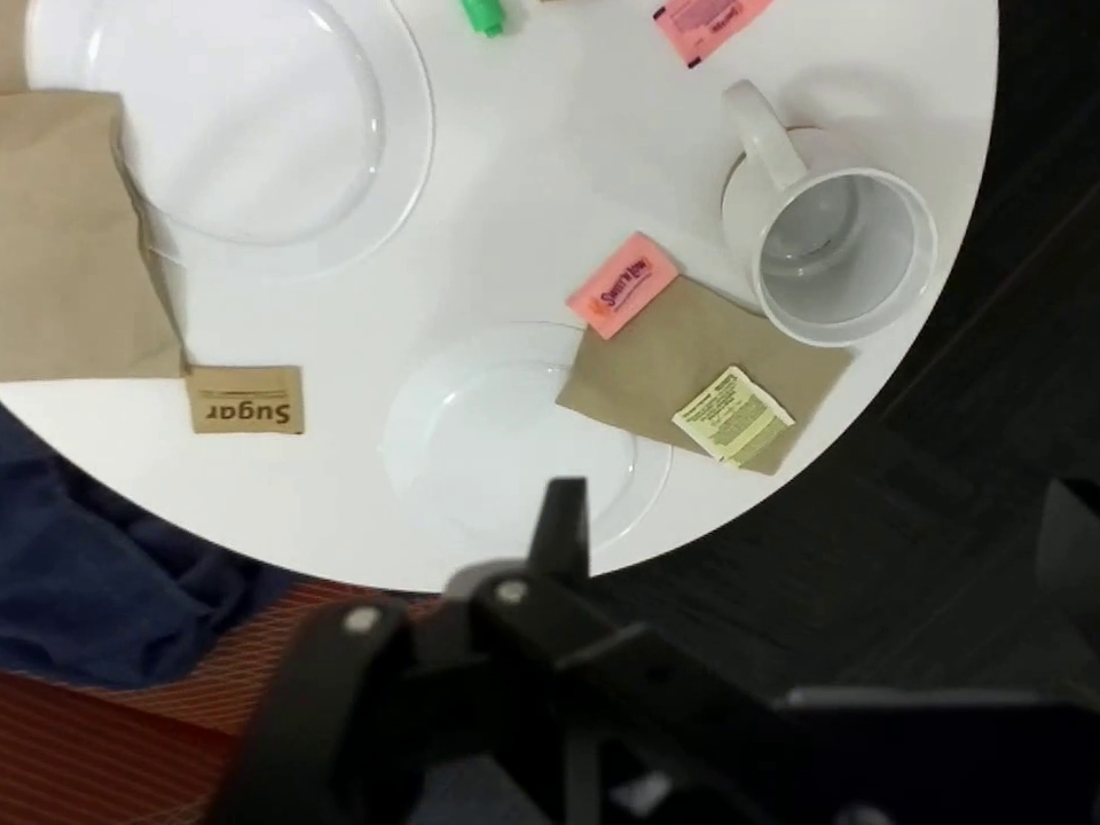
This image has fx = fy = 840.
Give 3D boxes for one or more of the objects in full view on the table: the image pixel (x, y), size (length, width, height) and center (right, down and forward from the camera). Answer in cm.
- white mug: [834, 246], [12.7, 8.7, 11.4], [12.1, -10.4, 42.3] cm

